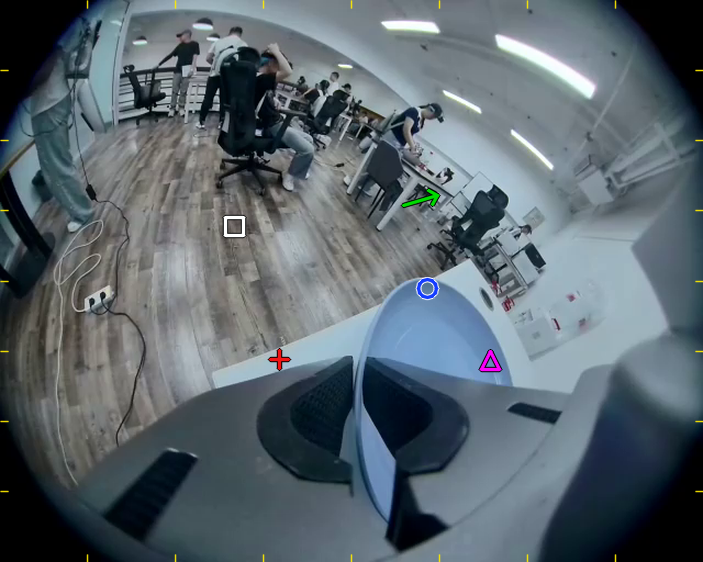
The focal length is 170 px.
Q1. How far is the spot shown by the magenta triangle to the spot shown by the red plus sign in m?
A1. 0.243 metres

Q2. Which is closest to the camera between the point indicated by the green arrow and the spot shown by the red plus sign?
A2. the spot shown by the red plus sign

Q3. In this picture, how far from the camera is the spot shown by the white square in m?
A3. 0.964 metres

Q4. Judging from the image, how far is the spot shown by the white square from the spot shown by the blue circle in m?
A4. 1.263 metres

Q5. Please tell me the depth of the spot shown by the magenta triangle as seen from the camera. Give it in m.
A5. 0.167 metres

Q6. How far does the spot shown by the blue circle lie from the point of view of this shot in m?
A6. 0.159 metres

